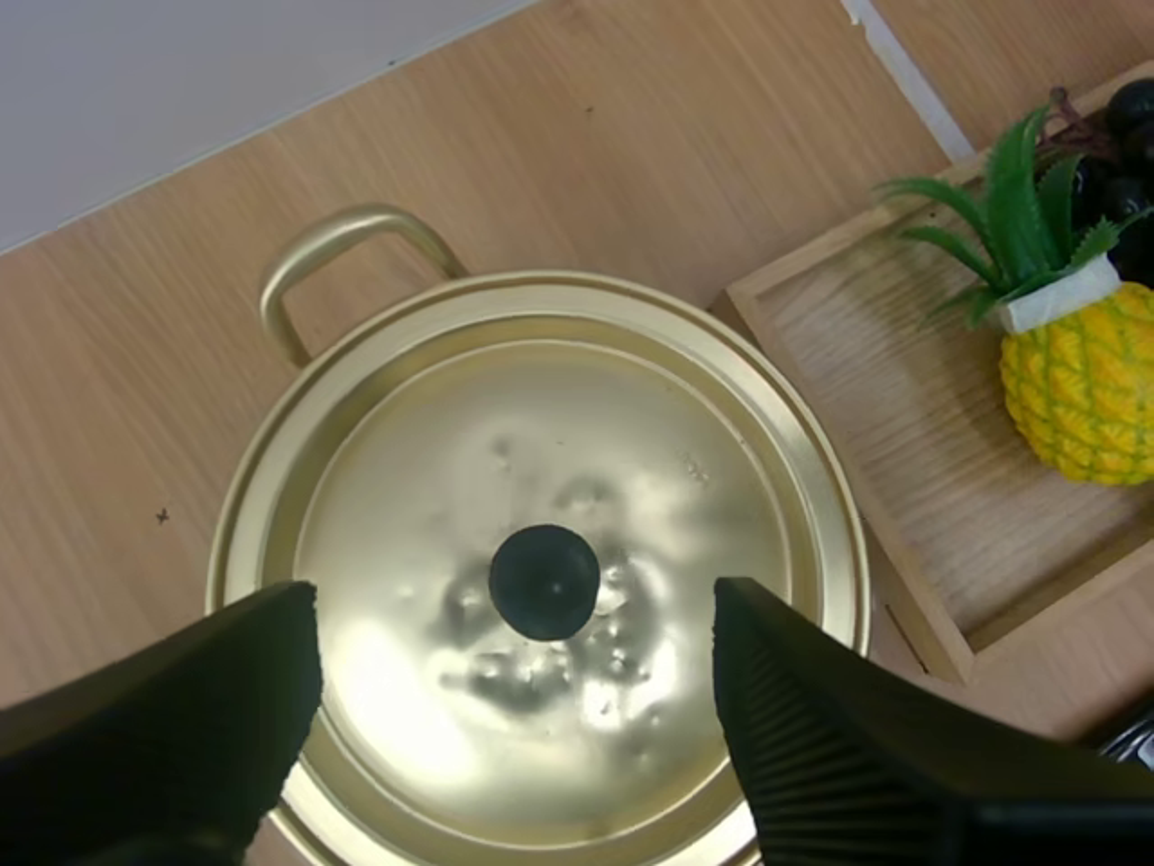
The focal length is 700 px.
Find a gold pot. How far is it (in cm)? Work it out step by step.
Pixel: (502, 405)
Opposite edges: (225, 510), (866, 632)
Span in the image = sqrt((866 - 225)^2 + (632 - 510)^2) = 653 px
True span: about 17.1 cm
Distance from the camera = focal length * true span / span in the image = 700 * 17.1 / 653 = 18.3 cm
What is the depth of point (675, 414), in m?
0.196
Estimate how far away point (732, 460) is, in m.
0.195
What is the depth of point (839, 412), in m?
0.264
